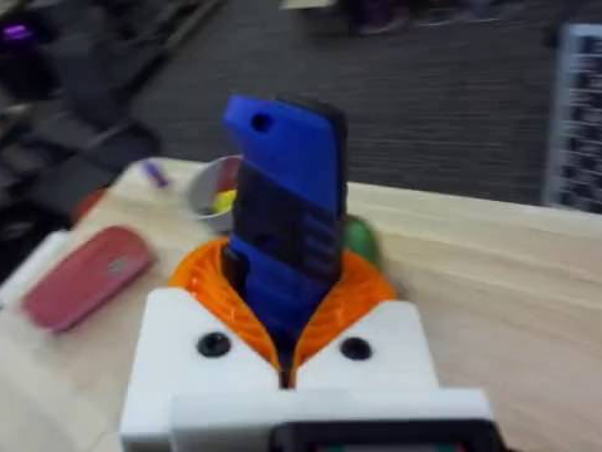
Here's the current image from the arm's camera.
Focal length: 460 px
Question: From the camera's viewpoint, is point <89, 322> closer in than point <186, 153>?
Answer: Yes.

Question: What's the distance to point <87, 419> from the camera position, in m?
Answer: 0.63m.

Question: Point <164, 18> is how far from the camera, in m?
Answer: 4.34m.

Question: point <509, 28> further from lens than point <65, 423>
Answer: Yes.

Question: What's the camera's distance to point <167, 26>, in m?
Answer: 4.35m.

